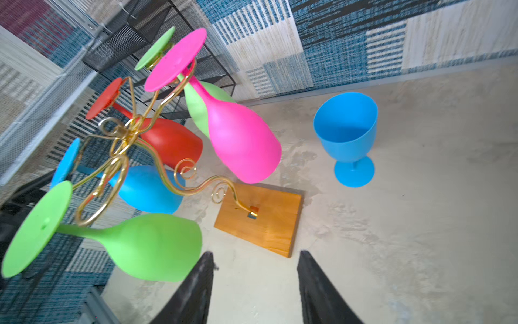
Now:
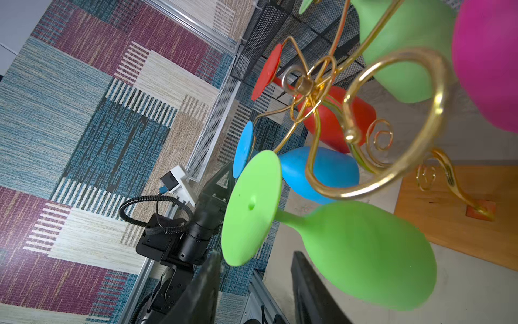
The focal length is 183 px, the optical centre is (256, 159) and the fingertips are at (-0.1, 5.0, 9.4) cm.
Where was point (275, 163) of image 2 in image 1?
[70, 195]
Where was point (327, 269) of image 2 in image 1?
[123, 265]
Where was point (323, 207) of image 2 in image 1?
[128, 220]
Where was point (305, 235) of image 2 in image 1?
[104, 241]
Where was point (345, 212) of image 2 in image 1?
[140, 222]
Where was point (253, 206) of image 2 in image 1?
[45, 226]
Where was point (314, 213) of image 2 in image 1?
[116, 226]
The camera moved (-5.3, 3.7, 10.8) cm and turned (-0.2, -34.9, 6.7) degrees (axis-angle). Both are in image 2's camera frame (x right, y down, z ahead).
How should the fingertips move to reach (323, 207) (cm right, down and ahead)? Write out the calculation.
Same point in image 1: (128, 220)
Lens distortion: small
Corrected for the turn = (128, 220) rotated by (0.2, 34.9, -6.7) degrees = (262, 215)
Disparity in x = 262 - 323 = -61 px
Pixels from centre = 262 - 256 = 6 px
Depth = (focal length · move right - pixels from centre · move ahead) / disparity = (183 · (-5.3) - 6 · 10.8) / (-61) = (-969.9 - 64.8) / (-61) = -1034.7 / (-61) = 17.0 cm
Right of the camera ≈ 6.2 cm
Down from the camera ≈ 4.1 cm
From the fingertips = (right, down, depth) - fingertips = (6.2, 4.1, 17.0) - (-0.1, 5.0, 9.4) = (6.3, -0.9, 7.6) cm
Would closing now pinch that exact spot? no
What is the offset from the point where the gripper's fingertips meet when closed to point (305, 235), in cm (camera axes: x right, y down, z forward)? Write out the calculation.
Same point in image 1: (104, 241)
Lens distortion: small
Corrected for the turn = (104, 241) rotated by (0.2, 34.9, -6.7) degrees = (248, 230)
Disparity in x = 248 - 305 = -57 px
Pixels from centre = 248 - 256 = -8 px
Depth = (focal length · move right - pixels from centre · move ahead) / disparity = (183 · (-5.3) - (-8) · 10.8) / (-57) = (-969.9 - (-86.4)) / (-57) = -883.5 / (-57) = 15.5 cm
Right of the camera ≈ 4.2 cm
Down from the camera ≈ 6.0 cm
From the fingertips = (right, down, depth) - fingertips = (4.2, 6.0, 15.5) - (-0.1, 5.0, 9.4) = (4.3, 1.0, 6.1) cm
Would closing now pinch that exact spot? no
